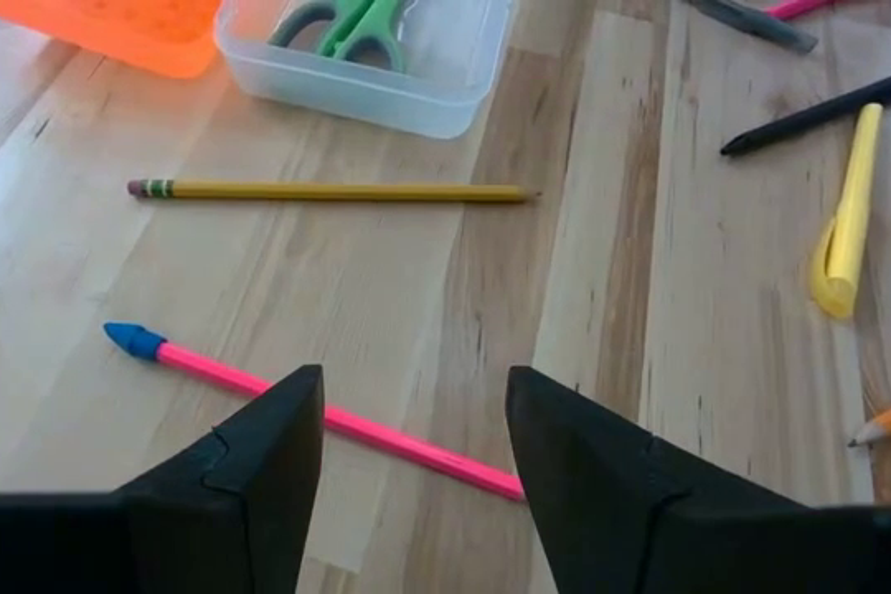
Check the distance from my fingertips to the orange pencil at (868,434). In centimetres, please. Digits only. 21
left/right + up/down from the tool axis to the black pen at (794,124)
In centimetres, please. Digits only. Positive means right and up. (+20, +5)
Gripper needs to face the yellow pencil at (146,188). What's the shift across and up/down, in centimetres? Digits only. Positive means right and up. (-12, +2)
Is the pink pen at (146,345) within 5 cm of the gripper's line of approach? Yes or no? No.
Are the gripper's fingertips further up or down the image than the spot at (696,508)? Up.
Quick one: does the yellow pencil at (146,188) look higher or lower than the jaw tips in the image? Higher.
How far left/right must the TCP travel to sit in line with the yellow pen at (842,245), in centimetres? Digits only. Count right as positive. +20
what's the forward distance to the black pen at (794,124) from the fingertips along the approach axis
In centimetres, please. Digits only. 19
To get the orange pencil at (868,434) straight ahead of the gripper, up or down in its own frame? down
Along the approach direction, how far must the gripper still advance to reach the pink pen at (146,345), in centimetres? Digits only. 9
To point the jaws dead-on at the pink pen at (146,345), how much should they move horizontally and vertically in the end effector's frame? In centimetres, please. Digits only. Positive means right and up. (-10, -3)
